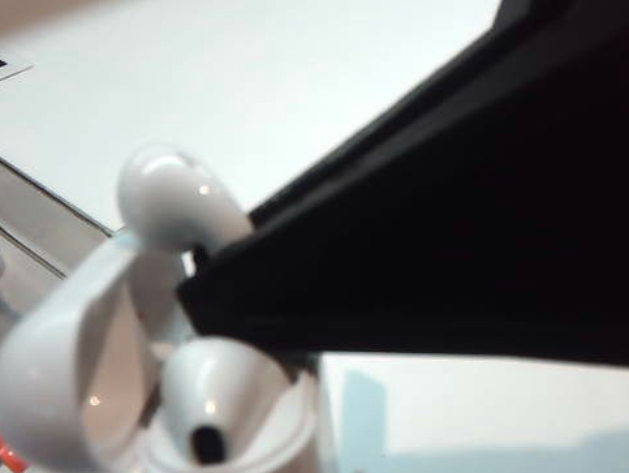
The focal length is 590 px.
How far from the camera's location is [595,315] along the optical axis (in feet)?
0.206

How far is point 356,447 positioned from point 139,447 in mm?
195

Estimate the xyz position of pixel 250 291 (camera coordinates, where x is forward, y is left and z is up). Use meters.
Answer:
(0.074, 0.008, -0.007)

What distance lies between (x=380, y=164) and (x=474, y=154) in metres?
0.010

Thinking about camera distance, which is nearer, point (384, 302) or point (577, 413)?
point (384, 302)

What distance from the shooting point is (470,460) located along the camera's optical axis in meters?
0.244

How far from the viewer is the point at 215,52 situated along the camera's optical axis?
49.4 cm

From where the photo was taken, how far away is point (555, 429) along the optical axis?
0.256 meters

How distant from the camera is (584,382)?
10.83 inches

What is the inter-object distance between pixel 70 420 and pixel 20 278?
0.903 feet

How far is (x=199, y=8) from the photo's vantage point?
21.79 inches

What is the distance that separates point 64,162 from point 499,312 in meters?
0.362

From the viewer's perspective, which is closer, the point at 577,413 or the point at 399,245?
the point at 399,245

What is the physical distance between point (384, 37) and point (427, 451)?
394mm

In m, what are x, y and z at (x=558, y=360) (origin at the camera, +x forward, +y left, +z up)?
(0.065, -0.027, -0.014)

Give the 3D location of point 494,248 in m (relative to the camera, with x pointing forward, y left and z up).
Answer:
(0.066, -0.020, -0.001)

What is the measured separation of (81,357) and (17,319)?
0.832 ft

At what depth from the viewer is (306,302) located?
72 mm

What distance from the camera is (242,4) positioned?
1.851ft

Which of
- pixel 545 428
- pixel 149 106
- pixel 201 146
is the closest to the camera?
pixel 545 428

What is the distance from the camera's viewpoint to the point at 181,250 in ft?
0.265

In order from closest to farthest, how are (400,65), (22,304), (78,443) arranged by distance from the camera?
(78,443)
(22,304)
(400,65)

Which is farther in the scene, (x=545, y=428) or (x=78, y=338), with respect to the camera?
(x=545, y=428)
